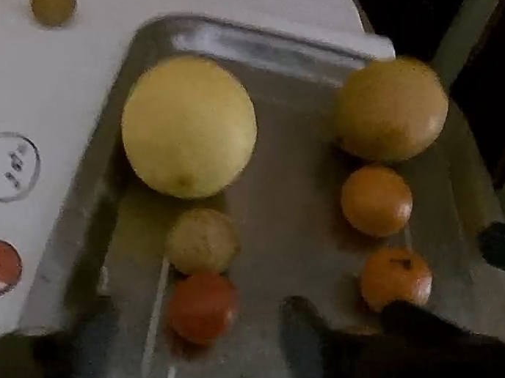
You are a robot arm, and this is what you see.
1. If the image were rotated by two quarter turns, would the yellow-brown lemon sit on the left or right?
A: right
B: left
B
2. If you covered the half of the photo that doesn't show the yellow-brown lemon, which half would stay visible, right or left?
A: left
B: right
B
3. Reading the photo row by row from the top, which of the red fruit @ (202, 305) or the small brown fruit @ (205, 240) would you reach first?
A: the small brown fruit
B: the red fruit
A
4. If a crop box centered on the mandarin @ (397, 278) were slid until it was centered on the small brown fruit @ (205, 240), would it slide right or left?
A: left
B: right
A
